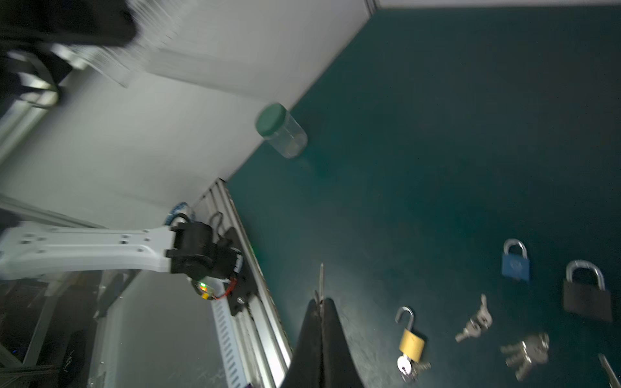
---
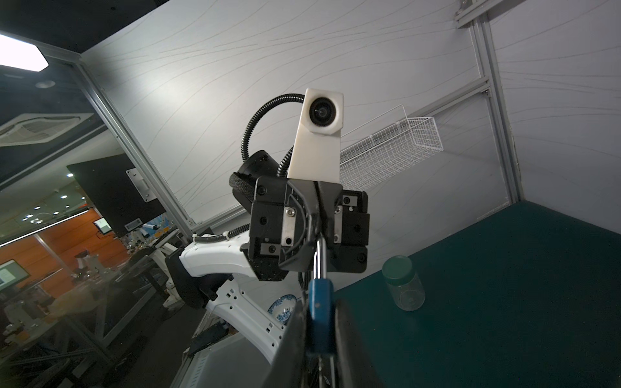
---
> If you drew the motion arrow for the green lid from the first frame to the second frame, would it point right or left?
right
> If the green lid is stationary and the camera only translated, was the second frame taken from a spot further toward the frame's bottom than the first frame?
no
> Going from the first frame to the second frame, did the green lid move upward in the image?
no
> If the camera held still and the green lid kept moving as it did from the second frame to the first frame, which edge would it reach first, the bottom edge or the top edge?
the top edge
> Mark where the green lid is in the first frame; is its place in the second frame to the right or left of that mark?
right
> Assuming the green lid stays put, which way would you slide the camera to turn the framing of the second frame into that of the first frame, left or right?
right
